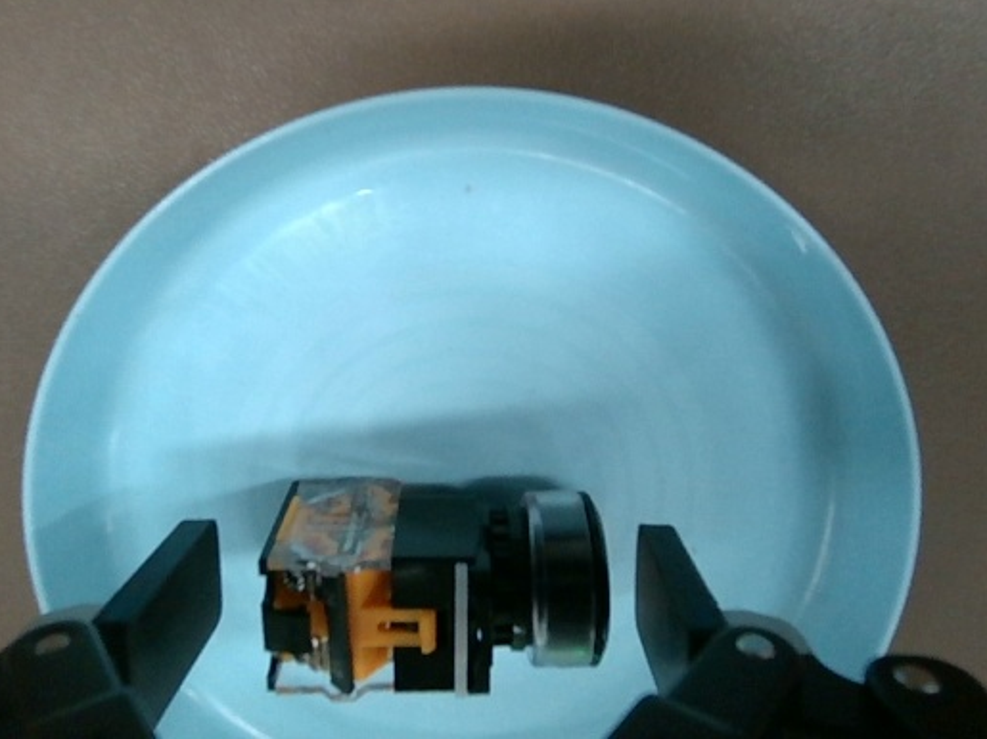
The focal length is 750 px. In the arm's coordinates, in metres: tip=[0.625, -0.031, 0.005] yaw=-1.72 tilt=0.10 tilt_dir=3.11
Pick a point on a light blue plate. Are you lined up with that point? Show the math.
Light blue plate: pixel (470, 299)
Going straight down, the gripper lands at: (427, 568)
Offset right in the picture ≈ 0.011 m
Offset up in the picture ≈ 0.059 m
Picture right, in the arm's axes = (cos(yaw), sin(yaw)) = (cos(-1.72), sin(-1.72)) = (-0.149, -0.989)
Picture up, in the arm's axes = (-sin(yaw), cos(yaw)) = (0.989, -0.149)
Move = offset right · picture right + offset up · picture up = 0.011 · (-0.149, -0.989) + 0.059 · (0.989, -0.149) = (0.057, -0.020) m
Goal = tip + move = (0.625, -0.031) + (0.057, -0.020) = (0.682, -0.051) m
Length of the move = √(0.057² + (-0.020)²) = 0.060 m
Lined up (within 0.02 m)? 0.060 ≥ 0.02, so no
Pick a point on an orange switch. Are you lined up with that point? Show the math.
Orange switch: pixel (430, 581)
Going straight down, the gripper lands at: (427, 568)
Offset right in the picture ≈ 0.002 m
Offset up in the picture ≈ 0.011 m
Picture right, in the arm's axes = (cos(yaw), sin(yaw)) = (cos(-1.72), sin(-1.72)) = (-0.149, -0.989)
Picture up, in the arm's axes = (-sin(yaw), cos(yaw)) = (0.989, -0.149)
Move = offset right · picture right + offset up · picture up = 0.002 · (-0.149, -0.989) + 0.011 · (0.989, -0.149) = (0.011, -0.004) m
Goal = tip + move = (0.625, -0.031) + (0.011, -0.004) = (0.636, -0.035) m
Length of the move = √(0.011² + (-0.004)²) = 0.012 m
Lined up (within 0.02 m)? 0.012 < 0.02, so yes
